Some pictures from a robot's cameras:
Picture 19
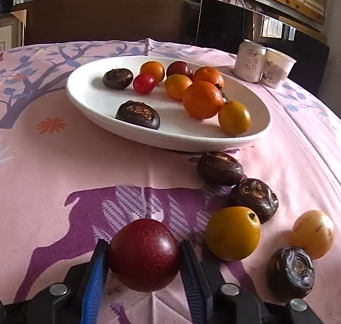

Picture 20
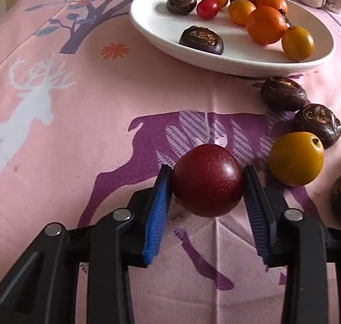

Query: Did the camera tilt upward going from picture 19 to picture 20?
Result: no
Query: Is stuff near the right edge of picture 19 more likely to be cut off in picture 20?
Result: yes
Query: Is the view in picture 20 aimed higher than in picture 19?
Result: no
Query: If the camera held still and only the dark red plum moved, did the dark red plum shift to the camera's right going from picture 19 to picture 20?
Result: yes
